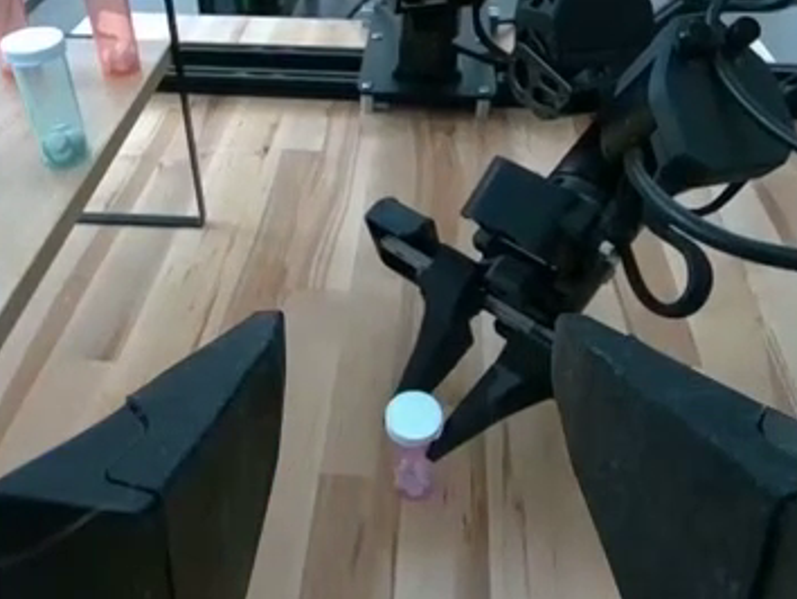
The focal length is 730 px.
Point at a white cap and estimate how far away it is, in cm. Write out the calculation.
Position in the image: (415, 410)
Edges: (386, 419), (442, 419)
Span in the image = 442 - 386 = 56 px
Physical span ~ 2.6 cm
Distance = focal length * physical span / span in the image = 730 * 2.6 / 56 = 33.9 cm
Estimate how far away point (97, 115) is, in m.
0.39
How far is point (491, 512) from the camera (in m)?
0.37
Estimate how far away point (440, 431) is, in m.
0.34
